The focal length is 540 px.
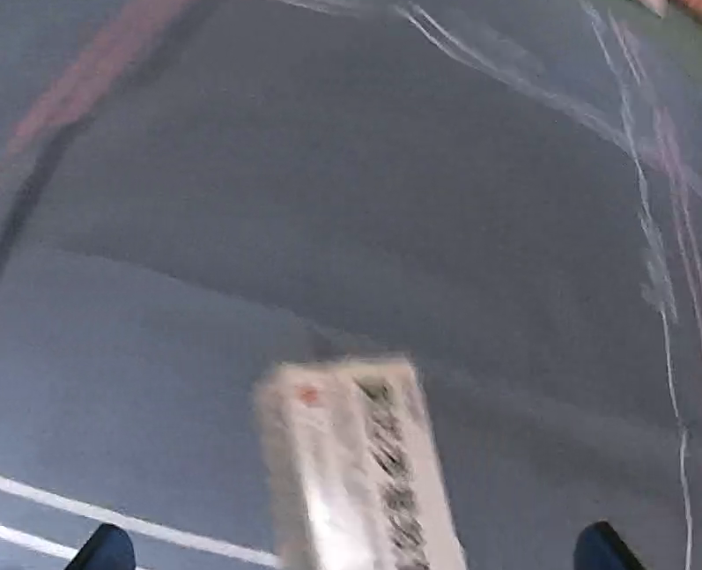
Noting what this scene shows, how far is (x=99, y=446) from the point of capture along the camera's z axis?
0.14 meters

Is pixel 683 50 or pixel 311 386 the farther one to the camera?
pixel 683 50

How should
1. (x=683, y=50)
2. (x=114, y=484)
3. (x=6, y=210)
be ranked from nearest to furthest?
(x=114, y=484), (x=6, y=210), (x=683, y=50)

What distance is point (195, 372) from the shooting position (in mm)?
158

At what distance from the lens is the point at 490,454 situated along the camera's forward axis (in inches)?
6.78

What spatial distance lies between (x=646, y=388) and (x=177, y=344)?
19.4cm

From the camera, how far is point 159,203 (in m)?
0.19

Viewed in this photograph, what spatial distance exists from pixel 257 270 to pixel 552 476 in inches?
4.98

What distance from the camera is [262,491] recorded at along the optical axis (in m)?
0.14

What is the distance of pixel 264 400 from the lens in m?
0.16

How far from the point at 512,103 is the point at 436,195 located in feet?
0.36

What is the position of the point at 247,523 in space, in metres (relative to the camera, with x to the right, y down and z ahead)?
(-0.029, 0.066, 0.138)

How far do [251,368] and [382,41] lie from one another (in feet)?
0.70

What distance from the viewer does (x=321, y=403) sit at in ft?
0.49

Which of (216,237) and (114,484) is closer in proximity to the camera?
(114,484)

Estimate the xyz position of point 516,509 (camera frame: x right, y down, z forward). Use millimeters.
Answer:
(56, 74, 164)

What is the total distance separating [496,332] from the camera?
0.20m

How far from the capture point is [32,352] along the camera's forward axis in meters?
0.14

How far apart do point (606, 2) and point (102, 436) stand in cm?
65.6

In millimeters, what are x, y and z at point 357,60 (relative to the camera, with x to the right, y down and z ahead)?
(3, -120, 271)

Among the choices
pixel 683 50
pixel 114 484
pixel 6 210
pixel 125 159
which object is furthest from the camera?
pixel 683 50

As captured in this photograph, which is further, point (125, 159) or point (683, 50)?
point (683, 50)

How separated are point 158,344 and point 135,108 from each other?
0.11 m
